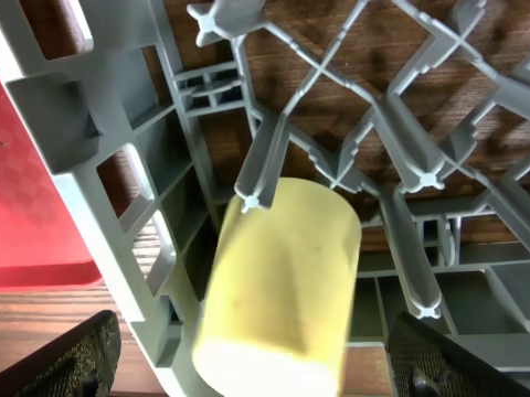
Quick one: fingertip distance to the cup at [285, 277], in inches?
Estimated at 2.1 inches.
